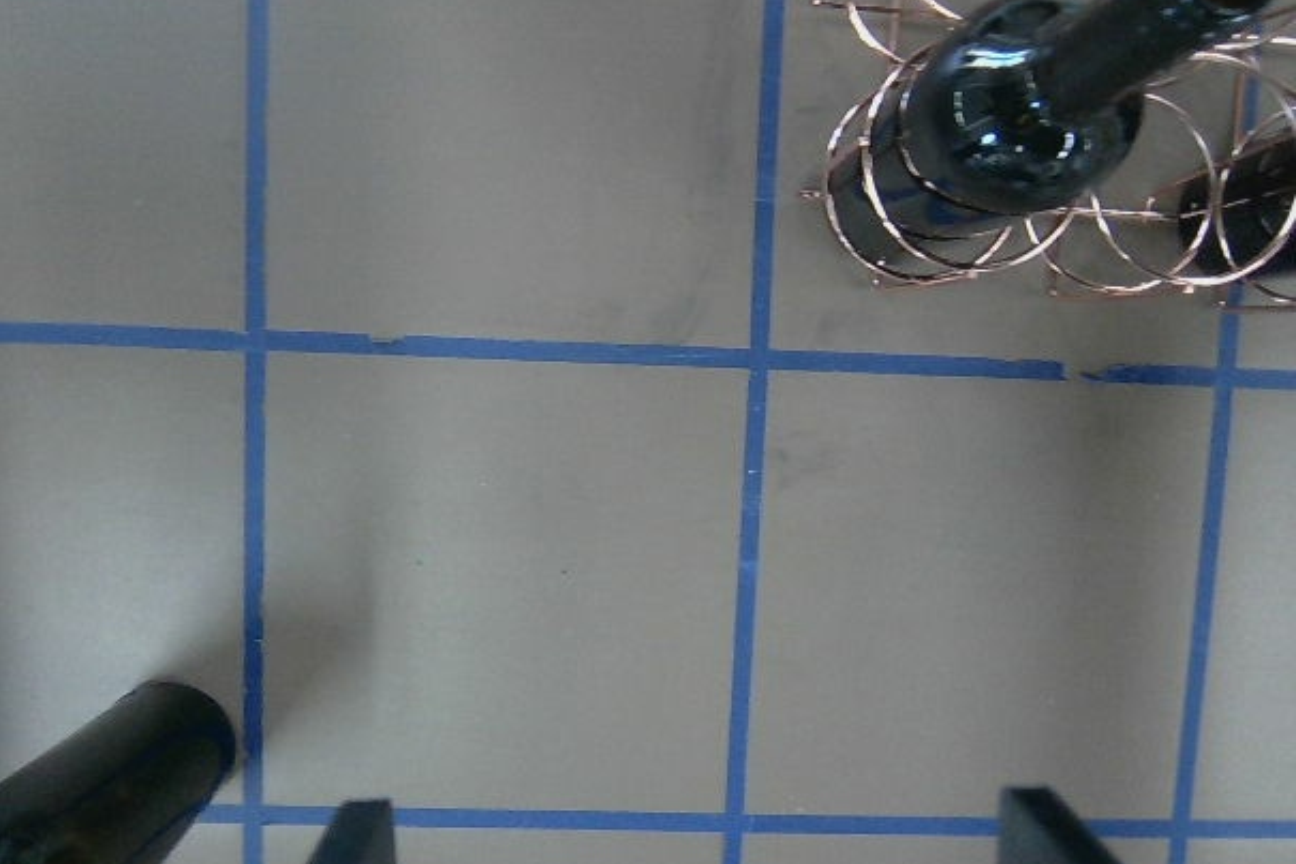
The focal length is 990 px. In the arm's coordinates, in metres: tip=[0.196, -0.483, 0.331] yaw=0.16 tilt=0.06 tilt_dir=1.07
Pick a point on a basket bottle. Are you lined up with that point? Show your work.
Basket bottle: pixel (1021, 112)
Going straight down, the gripper lands at: (620, 538)
Gap right in the picture ≈ 0.120 m
Gap up in the picture ≈ 0.154 m
Picture right, in the arm's axes = (cos(yaw), sin(yaw)) = (cos(0.16), sin(0.16)) = (0.987, 0.159)
Picture up, in the arm's axes = (-sin(yaw), cos(yaw)) = (-0.159, 0.987)
Move = gap right * picture right + gap up * picture up = 0.120 * (0.987, 0.159) + 0.154 * (-0.159, 0.987) = (0.094, 0.171) m
Goal = tip + move = (0.196, -0.483) + (0.094, 0.171) = (0.290, -0.312) m
Distance to move = sqrt(0.094^2 + 0.171^2) = 0.195 m
Lined up (within 0.02 m)? 0.195 >= 0.02, so no
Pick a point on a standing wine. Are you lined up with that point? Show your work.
Standing wine: pixel (54, 847)
Going straight down, the gripper lands at: (620, 538)
Gap right in the picture ≈ -0.204 m
Gap up in the picture ≈ -0.084 m
Picture right, in the arm's axes = (cos(yaw), sin(yaw)) = (cos(0.16), sin(0.16)) = (0.987, 0.159)
Picture up, in the arm's axes = (-sin(yaw), cos(yaw)) = (-0.159, 0.987)
Move = gap right * picture right + gap up * picture up = -0.204 * (0.987, 0.159) + (-0.084) * (-0.159, 0.987) = (-0.188, -0.115) m
Goal = tip + move = (0.196, -0.483) + (-0.188, -0.115) = (0.008, -0.598) m
Distance to move = sqrt((-0.188)^2 + (-0.115)^2) = 0.220 m
Lined up (within 0.02 m)? 0.220 >= 0.02, so no
